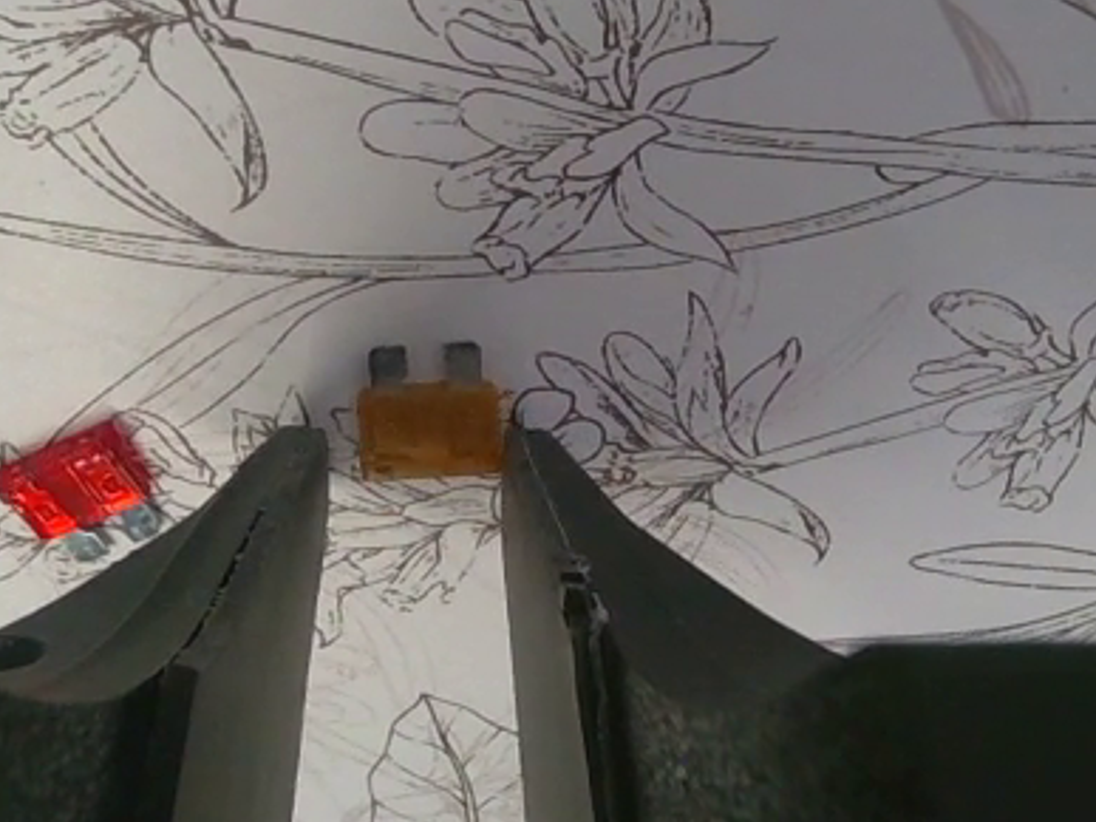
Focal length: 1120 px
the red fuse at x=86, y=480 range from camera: 15.0 centimeters
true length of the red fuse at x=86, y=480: 1.9 centimeters
